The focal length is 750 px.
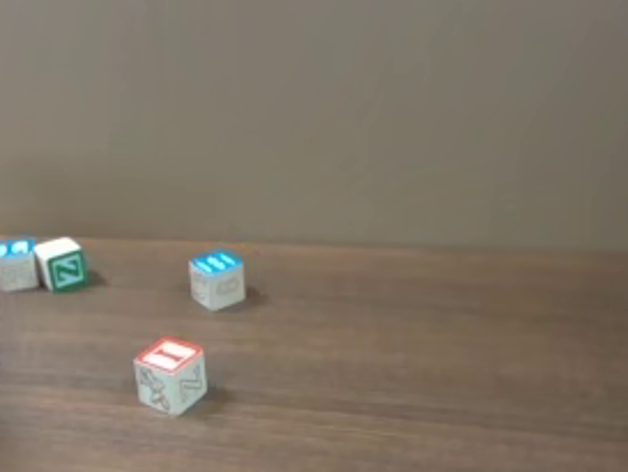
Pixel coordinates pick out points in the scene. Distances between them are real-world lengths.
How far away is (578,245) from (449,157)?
12.6cm

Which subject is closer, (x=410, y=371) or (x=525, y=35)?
(x=410, y=371)

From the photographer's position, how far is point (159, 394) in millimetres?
413

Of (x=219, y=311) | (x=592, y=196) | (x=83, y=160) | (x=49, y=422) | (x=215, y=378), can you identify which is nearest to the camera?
(x=49, y=422)

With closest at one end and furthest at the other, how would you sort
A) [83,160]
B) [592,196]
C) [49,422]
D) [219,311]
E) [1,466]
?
1. [1,466]
2. [49,422]
3. [219,311]
4. [592,196]
5. [83,160]

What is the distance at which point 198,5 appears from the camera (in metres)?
0.569

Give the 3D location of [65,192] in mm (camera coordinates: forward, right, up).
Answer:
(652, -222, 39)

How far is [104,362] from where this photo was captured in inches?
18.41

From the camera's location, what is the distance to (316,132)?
1.964 ft

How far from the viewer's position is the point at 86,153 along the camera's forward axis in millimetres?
632

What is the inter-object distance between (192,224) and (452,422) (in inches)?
12.66

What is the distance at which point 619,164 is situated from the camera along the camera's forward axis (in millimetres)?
580

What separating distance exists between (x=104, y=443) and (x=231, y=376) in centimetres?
9.1

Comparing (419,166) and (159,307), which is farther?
(419,166)

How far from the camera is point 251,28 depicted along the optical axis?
0.571 m

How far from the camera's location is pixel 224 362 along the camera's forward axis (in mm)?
466

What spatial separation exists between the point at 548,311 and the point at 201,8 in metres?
0.337

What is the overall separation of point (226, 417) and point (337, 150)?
26.3 cm

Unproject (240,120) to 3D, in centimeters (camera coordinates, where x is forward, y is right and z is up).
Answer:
(60.3, -6.1, 9.2)

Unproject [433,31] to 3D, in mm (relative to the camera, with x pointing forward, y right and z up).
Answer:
(556, 85, 148)

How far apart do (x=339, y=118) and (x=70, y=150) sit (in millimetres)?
234

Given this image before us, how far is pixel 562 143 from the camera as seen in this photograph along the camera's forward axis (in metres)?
0.578

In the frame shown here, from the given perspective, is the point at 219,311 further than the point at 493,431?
Yes
